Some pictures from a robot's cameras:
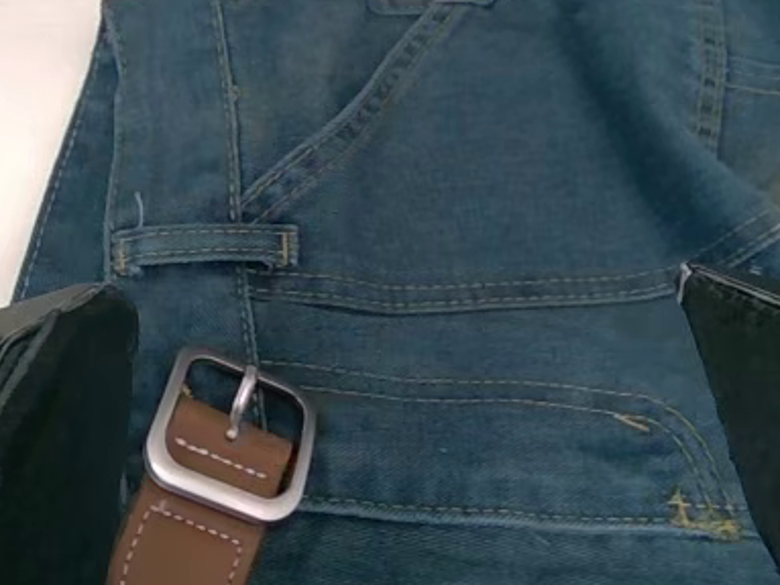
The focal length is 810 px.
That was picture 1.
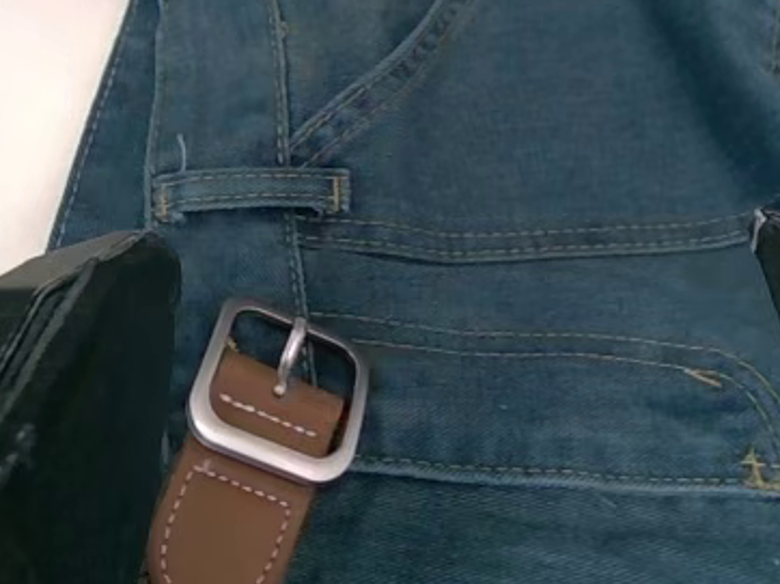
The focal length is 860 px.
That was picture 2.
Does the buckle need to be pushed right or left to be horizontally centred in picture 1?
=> right
